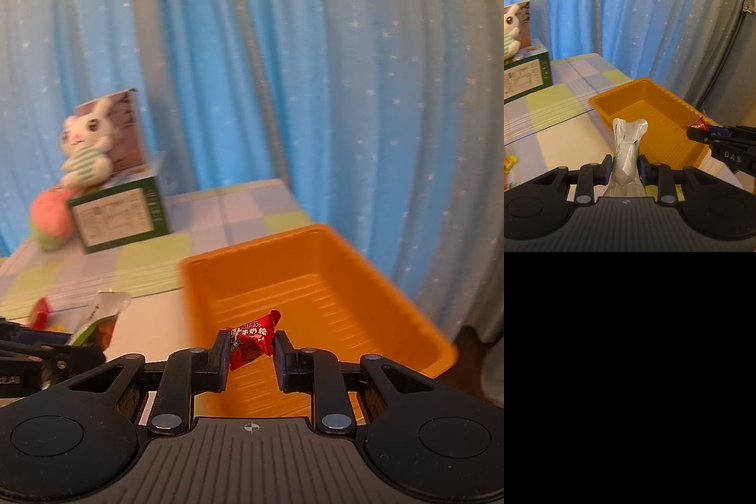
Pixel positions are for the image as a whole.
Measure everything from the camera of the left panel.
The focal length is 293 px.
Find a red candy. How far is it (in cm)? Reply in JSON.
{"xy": [252, 339], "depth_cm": 13.8}
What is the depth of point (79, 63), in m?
0.622
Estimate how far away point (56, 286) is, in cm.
47.8
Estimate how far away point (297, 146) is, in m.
0.759
